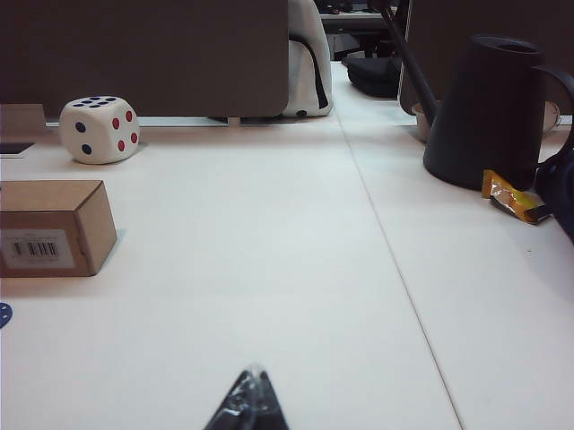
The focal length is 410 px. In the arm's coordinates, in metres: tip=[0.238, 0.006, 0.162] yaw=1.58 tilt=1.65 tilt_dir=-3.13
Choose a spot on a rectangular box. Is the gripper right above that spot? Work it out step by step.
Rectangular box: pixel (54, 229)
Where the gripper would land: below the image
Gap right in the image ≈ -0.199 m
Gap up in the image ≈ 0.231 m
Image right, in the arm's axes = (cos(yaw), sin(yaw)) = (cos(1.58), sin(1.58)) = (-0.009, 1.000)
Image up, in the arm's axes = (-sin(yaw), cos(yaw)) = (-1.000, -0.009)
Move = gap right × image right + gap up × image up = -0.199 × (-0.009, 1.000) + 0.231 × (-1.000, -0.009) = (-0.229, -0.201) m
Goal = tip + move = (0.238, 0.006) + (-0.229, -0.201) = (0.009, -0.195) m
Length of the move = √((-0.229)² + (-0.201)²) = 0.305 m
Lined up (within 0.02 m)? 0.305 ≥ 0.02, so no
